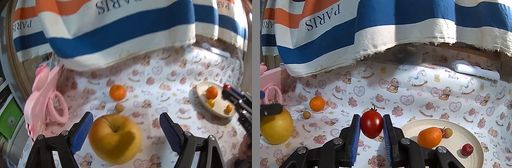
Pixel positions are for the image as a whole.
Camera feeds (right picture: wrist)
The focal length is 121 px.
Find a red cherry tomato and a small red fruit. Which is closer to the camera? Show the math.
Red cherry tomato: pixel (371, 124), depth: about 11.3 cm
Small red fruit: pixel (467, 149), depth: about 15.4 cm
Depths: 11.3 < 15.4
Closer: red cherry tomato
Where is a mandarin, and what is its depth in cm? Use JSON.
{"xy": [429, 138], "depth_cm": 18.3}
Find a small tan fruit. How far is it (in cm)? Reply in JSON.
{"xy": [448, 132], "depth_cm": 21.7}
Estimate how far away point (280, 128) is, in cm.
17.6
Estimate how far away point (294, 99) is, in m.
0.407
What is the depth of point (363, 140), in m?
0.238
